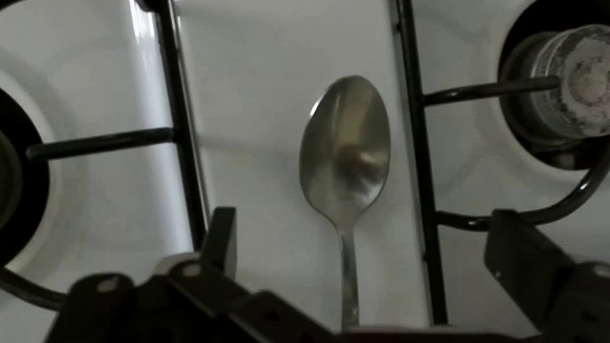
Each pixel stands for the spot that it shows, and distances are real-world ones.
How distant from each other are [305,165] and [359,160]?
2.3cm

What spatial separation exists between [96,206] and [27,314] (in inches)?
2.34

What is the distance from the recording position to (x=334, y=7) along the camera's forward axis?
21.2 centimetres

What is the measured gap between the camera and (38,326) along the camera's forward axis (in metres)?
0.21

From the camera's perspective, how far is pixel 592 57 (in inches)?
10.28

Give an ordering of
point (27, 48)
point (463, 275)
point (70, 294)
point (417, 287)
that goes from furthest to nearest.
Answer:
1. point (463, 275)
2. point (417, 287)
3. point (27, 48)
4. point (70, 294)

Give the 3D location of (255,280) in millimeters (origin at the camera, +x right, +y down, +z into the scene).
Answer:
(-23, 49, 210)

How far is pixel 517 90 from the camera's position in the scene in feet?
0.69

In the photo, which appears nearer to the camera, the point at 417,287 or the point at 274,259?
the point at 274,259

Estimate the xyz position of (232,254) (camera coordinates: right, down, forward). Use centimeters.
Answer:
(-2.2, 2.5, 14.0)

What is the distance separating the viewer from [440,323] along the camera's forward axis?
23.9 centimetres

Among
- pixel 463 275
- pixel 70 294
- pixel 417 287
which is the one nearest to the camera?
pixel 70 294

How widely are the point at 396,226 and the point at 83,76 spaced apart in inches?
6.37

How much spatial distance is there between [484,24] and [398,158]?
0.10m

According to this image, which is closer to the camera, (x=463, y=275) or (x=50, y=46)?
(x=50, y=46)

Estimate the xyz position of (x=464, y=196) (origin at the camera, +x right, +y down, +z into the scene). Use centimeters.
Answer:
(8.7, 1.4, 26.2)

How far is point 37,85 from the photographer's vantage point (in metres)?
0.20

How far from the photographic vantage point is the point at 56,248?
0.21m

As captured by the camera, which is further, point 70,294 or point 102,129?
point 102,129

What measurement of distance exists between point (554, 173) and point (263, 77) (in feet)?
0.59

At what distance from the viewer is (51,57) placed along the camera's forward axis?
0.20 m

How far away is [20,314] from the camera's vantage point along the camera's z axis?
0.680 ft

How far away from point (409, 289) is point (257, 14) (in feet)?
0.48
